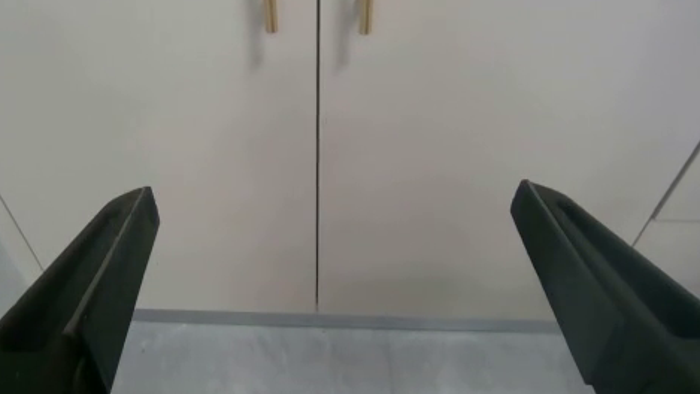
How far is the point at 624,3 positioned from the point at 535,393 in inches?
21.90

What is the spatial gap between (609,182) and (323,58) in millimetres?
338

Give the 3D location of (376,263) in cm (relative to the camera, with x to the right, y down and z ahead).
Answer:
(3.2, 8.8, 63.6)

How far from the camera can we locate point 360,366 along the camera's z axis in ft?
2.49

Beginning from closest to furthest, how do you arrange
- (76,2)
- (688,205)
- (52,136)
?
(76,2)
(52,136)
(688,205)

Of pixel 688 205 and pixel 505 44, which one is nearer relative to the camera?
pixel 505 44

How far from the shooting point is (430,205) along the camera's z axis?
1.870 feet

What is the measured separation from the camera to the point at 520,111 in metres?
0.49

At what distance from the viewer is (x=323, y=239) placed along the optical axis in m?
0.60

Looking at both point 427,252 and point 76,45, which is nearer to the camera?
point 76,45

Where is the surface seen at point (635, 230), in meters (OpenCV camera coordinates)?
(0.332, 0.041, 0.606)

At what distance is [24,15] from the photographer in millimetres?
410

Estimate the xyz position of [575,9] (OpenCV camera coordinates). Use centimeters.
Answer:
(18.2, -15.3, 42.8)

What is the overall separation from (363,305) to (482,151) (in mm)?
290

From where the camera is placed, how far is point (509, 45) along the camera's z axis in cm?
44.6

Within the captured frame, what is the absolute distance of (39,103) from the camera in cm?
46.6

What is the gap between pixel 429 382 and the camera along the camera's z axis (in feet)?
2.45

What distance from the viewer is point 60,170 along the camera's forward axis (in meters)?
0.52

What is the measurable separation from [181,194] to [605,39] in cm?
44.4

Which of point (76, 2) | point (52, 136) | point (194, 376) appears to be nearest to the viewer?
point (76, 2)

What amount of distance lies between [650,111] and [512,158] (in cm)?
12.7

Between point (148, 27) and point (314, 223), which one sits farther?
point (314, 223)

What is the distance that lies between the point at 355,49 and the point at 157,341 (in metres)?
0.58
